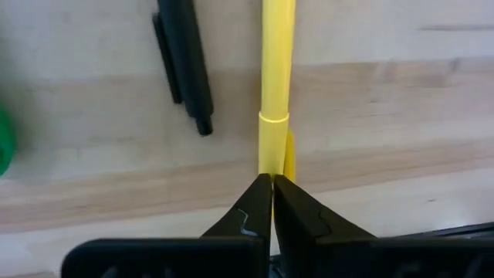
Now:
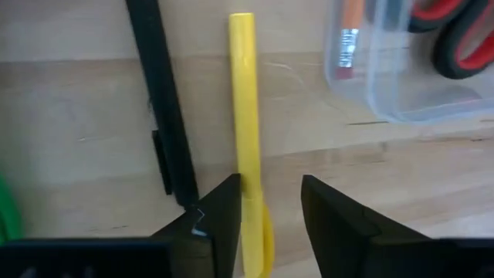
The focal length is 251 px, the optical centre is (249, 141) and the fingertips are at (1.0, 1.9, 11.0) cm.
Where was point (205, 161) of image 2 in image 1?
[224, 65]
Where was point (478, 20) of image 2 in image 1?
out of view
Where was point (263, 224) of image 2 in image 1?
[285, 151]
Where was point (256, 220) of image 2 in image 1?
[278, 144]
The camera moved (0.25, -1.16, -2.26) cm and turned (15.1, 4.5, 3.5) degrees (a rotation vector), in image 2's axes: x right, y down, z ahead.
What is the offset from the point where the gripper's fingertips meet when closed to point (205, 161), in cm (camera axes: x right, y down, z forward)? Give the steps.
Match in image 1: (224, 65)
Lens distortion: small
With the camera's turn undone = (224, 65) rotated by (-15.1, -4.5, -3.5) degrees = (203, 135)
Parallax in y = 135 - 161 = -26 px
Pixels from centre = 135 - 141 = -6 px
Depth = (focal length * move down - pixels from centre * move ahead) / parallax = (251 * (-1.16) - (-6) * (-2.26)) / (-26) = (-291.16 - 13.56) / (-26) = -304.72 / (-26) = 11.7 cm
Right of the camera = (x - centre x) * depth / focal length = (205 - 249) * 11.7 / 251 = -2.1 cm
Down from the camera = (y - centre y) * depth / focal length = (161 - 141) * 11.7 / 251 = 0.9 cm
Offset = (right, down, depth) - fingertips = (-2.1, 0.9, 11.7) - (1.0, 1.9, 11.0) = (-3.1, -1.0, 0.7) cm
Would the fingertips close on that exact spot? maybe
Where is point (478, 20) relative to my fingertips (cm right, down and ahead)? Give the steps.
Match in image 1: out of view, so can't triangulate
Depth by eye ~ 10.4 cm
Right of the camera = (x - centre x) * depth / focal length = (478 - 249) * 10.4 / 251 = 9.5 cm
Down from the camera = (y - centre y) * depth / focal length = (20 - 141) * 10.4 / 251 = -5.0 cm
Offset = (right, down, depth) - fingertips = (9.5, -5.0, 10.4) - (1.0, 1.9, 11.0) = (8.5, -6.9, -0.6) cm
Would the fingertips close on that exact spot? no
